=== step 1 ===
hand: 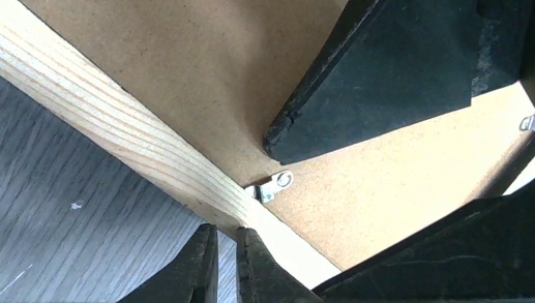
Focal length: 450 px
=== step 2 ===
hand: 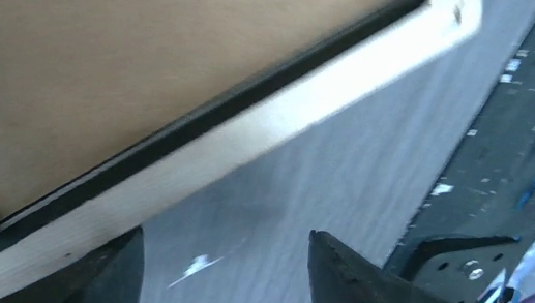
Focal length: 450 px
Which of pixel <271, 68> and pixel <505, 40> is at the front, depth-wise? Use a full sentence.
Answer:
Pixel <271, 68> and pixel <505, 40> differ in depth, and the closer of them is pixel <271, 68>.
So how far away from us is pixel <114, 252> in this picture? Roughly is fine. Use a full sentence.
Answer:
Measured from the camera, pixel <114, 252> is 11 cm away.
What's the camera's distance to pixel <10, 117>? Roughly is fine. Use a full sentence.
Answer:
Seen from the camera, pixel <10, 117> lies at a depth of 10 cm.
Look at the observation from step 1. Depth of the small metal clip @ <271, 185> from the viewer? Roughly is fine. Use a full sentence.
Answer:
The distance between the lens and the small metal clip @ <271, 185> is 16 cm.
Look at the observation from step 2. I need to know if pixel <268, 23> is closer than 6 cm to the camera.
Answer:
No
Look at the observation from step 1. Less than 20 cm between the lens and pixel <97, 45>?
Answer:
Yes
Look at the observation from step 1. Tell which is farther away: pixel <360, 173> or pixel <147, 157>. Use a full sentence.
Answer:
Of pixel <360, 173> and pixel <147, 157>, the more distant from the viewpoint is pixel <360, 173>.
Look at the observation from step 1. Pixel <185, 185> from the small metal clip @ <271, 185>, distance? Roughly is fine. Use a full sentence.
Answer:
The Euclidean distance from pixel <185, 185> to the small metal clip @ <271, 185> measures 4 cm.
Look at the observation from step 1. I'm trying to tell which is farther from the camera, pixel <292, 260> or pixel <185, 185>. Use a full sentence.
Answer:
As for pixel <292, 260> and pixel <185, 185>, the farther away is pixel <292, 260>.
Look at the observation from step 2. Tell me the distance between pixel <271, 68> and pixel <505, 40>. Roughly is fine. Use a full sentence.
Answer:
The direct distance between pixel <271, 68> and pixel <505, 40> works out to 9 cm.
